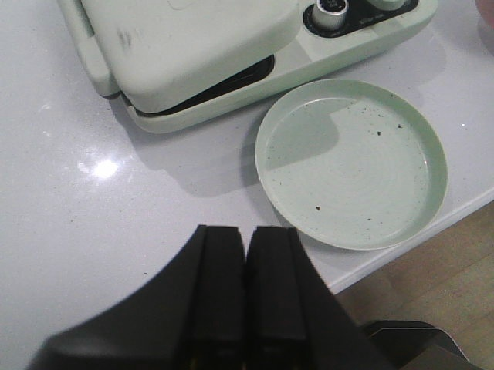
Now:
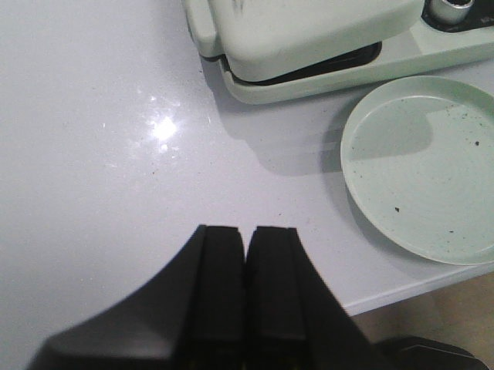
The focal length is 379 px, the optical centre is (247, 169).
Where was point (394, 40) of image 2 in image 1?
[285, 51]
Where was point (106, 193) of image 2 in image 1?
[24, 251]
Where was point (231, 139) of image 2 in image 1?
[149, 170]
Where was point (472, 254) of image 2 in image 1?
[390, 237]
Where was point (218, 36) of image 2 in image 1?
[111, 75]
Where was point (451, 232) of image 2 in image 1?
[369, 219]
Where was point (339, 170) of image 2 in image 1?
[258, 182]
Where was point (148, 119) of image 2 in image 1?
[59, 166]
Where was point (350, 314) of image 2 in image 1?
hidden
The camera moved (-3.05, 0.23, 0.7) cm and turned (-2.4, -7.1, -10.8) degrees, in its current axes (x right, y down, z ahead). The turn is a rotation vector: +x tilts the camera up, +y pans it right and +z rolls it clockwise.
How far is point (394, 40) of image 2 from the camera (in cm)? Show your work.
In image 1: (285, 51)
Lens distortion: small
Corrected for the turn = (285, 51) rotated by (2.4, 7.1, 10.8) degrees = (358, 44)
Disparity in x = 358 - 394 = -36 px
Pixels from centre = 358 - 247 = 111 px
Depth = (focal length * move right - pixels from centre * move ahead) / disparity = (379 * (-3.05) - 111 * 0.7) / (-36) = (-1155.95 - 77.7) / (-36) = -1233.65 / (-36) = 34.3 cm
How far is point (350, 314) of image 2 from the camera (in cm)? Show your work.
In image 1: hidden, so can't triangulate
Depth by eye: about 32.4 cm
